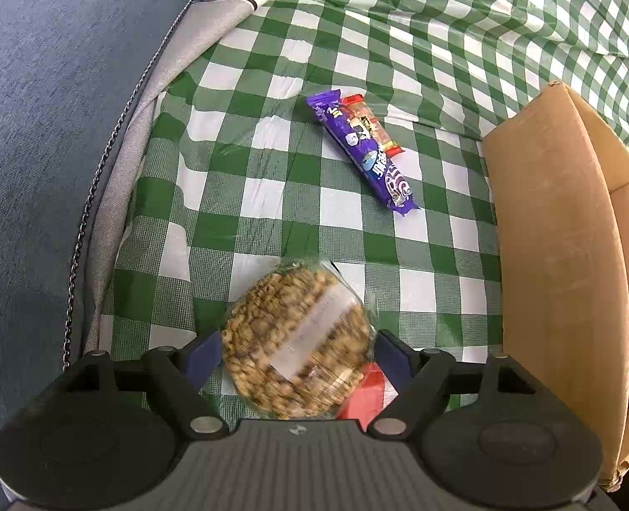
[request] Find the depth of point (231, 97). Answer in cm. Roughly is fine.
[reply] about 23cm
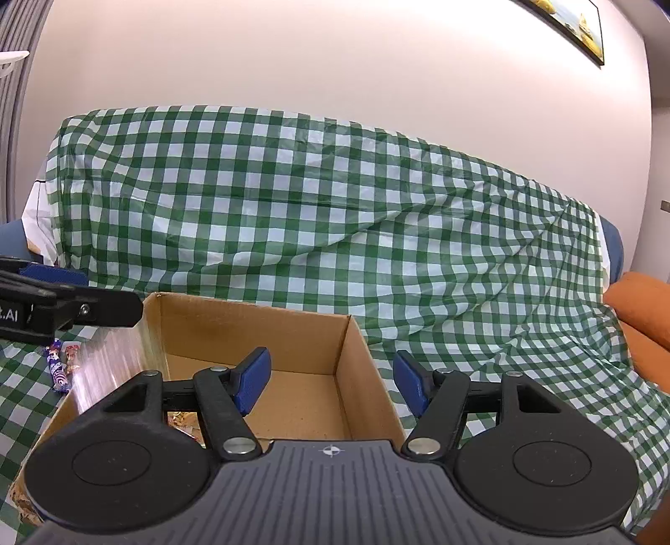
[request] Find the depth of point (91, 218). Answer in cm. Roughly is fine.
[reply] about 53cm
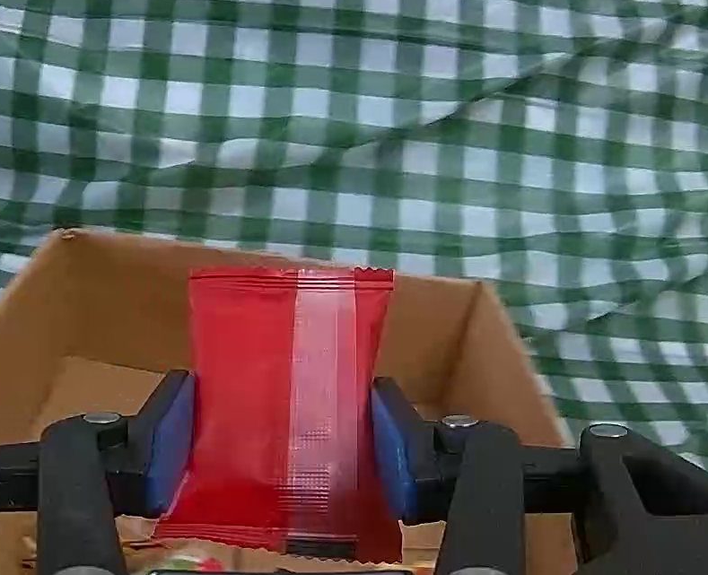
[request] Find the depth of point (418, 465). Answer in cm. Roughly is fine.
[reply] about 10cm
